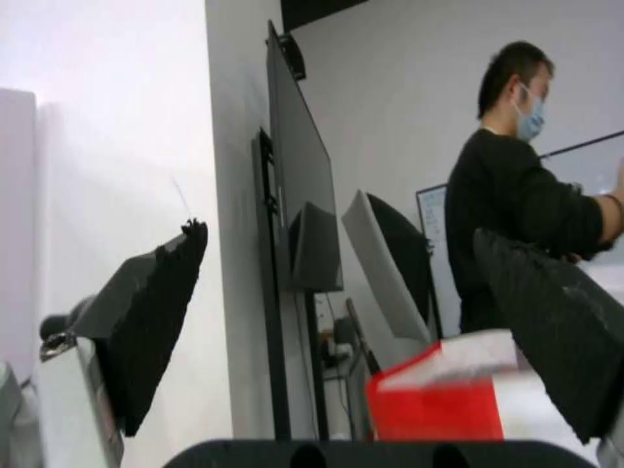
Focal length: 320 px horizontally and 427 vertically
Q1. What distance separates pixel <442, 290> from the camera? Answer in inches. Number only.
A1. 100.8

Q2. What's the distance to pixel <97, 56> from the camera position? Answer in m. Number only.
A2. 1.082

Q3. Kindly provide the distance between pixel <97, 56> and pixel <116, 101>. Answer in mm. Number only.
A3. 164

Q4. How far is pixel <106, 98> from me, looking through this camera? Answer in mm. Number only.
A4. 1050

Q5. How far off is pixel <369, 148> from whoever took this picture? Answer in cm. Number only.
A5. 296.0

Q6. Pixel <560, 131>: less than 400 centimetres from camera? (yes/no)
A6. Yes

